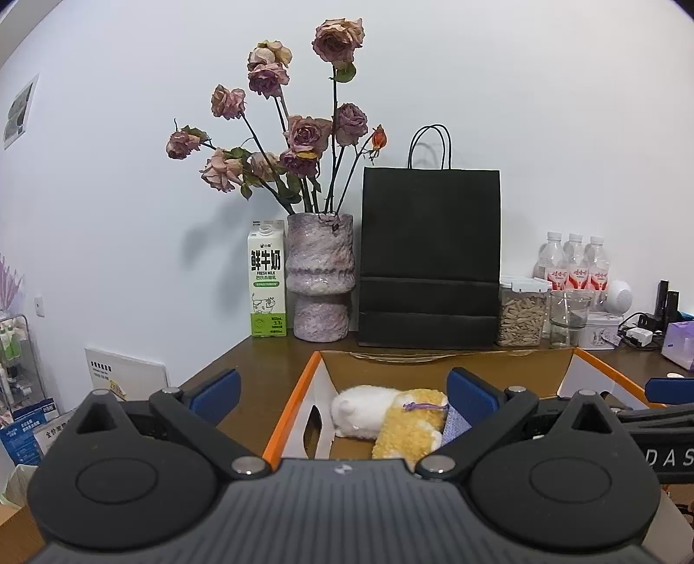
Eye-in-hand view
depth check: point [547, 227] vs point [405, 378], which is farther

Point [547, 227]

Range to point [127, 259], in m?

0.787 m

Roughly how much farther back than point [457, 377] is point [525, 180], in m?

0.461 m

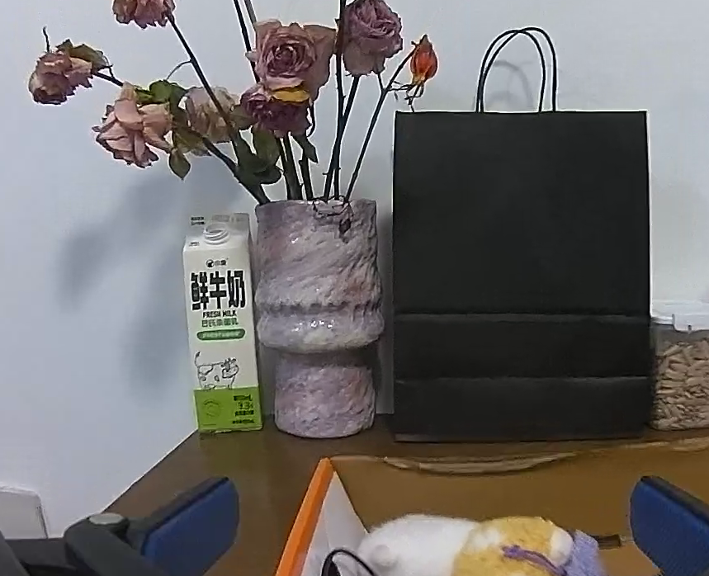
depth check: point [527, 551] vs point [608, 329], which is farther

Point [608, 329]

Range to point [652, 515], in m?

0.118 m

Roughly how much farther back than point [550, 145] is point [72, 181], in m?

0.207 m

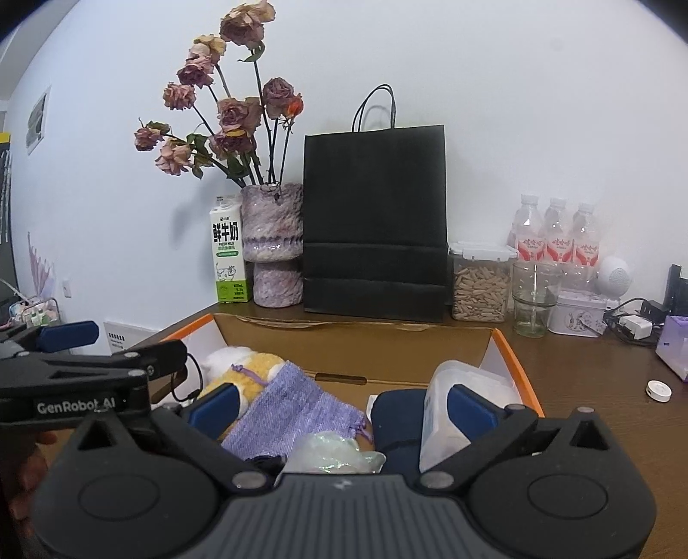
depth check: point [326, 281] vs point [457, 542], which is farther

Point [326, 281]

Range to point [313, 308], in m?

0.584 m

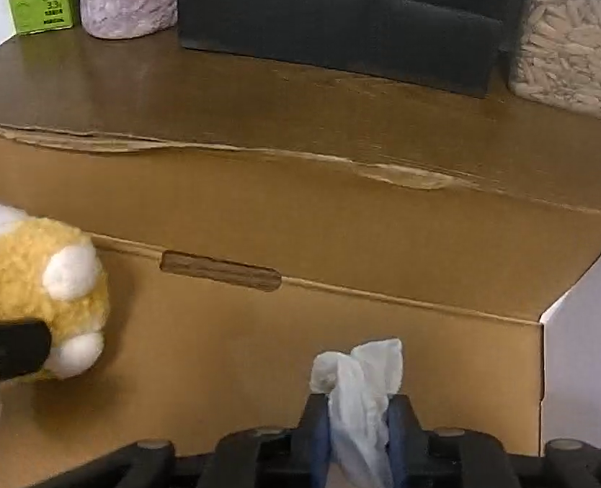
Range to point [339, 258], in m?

0.220 m

